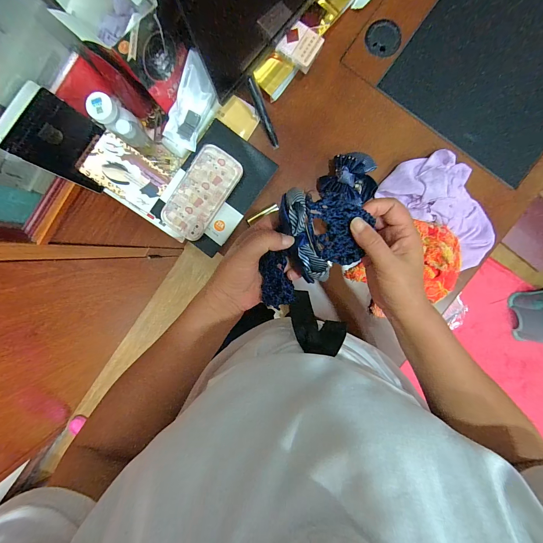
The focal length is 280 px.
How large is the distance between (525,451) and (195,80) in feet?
2.15

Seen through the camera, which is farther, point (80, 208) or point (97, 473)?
point (80, 208)

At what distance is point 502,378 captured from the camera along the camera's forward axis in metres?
1.35

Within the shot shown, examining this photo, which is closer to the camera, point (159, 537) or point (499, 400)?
point (159, 537)

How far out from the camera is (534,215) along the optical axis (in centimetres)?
130.9

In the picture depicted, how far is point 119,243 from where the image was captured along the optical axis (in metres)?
0.79

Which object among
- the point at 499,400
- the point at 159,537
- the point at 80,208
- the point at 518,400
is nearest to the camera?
the point at 159,537

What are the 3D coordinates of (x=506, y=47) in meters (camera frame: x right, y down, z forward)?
(0.416, -0.396, 0.496)

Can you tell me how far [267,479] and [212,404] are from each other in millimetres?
85

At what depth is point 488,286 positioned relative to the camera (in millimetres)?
1297

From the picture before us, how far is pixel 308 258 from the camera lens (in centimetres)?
30.1

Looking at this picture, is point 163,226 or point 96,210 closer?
point 163,226

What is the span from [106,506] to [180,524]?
0.229 ft

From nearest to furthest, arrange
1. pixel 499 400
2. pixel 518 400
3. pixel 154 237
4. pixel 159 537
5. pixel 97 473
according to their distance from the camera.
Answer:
pixel 159 537, pixel 97 473, pixel 499 400, pixel 154 237, pixel 518 400

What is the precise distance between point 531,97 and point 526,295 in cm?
106.0

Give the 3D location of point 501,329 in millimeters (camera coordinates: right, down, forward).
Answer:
(1082, 273, 1320)

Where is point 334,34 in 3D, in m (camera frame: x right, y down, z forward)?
(0.114, -0.427, 0.506)

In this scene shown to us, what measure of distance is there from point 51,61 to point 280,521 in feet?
1.86

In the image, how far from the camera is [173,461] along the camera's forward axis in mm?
192

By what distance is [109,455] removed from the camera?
268 millimetres

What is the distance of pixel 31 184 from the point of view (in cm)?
47.3

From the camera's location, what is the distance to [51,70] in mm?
386

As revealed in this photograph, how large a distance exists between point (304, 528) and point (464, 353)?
0.25 m
